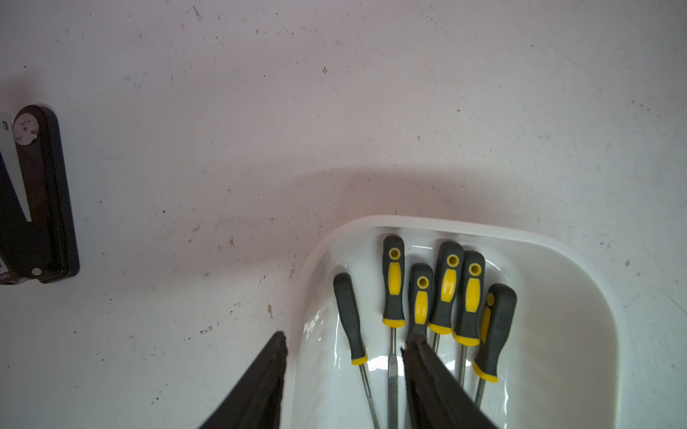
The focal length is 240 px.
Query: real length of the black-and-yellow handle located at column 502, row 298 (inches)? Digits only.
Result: 2.4
